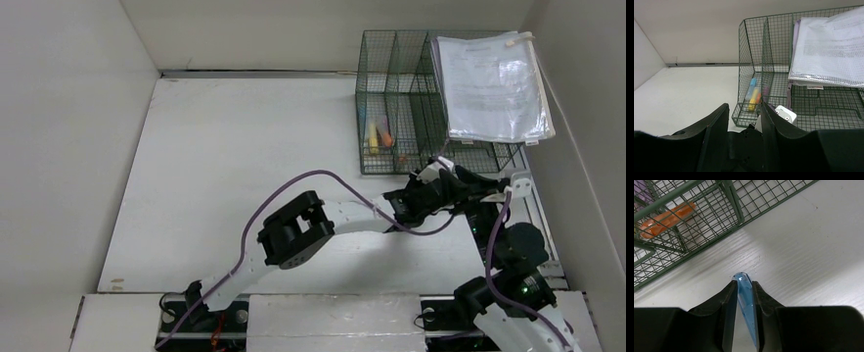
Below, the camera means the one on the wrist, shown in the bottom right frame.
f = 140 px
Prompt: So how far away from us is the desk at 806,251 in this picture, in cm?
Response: about 16.0 centimetres

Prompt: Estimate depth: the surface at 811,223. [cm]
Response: about 16.4 centimetres

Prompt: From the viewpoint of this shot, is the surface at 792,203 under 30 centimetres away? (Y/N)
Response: Y

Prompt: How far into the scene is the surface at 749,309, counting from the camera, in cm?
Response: about 15.0 centimetres

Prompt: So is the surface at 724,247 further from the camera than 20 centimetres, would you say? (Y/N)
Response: N

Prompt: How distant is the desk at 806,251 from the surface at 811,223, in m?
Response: about 0.035 metres

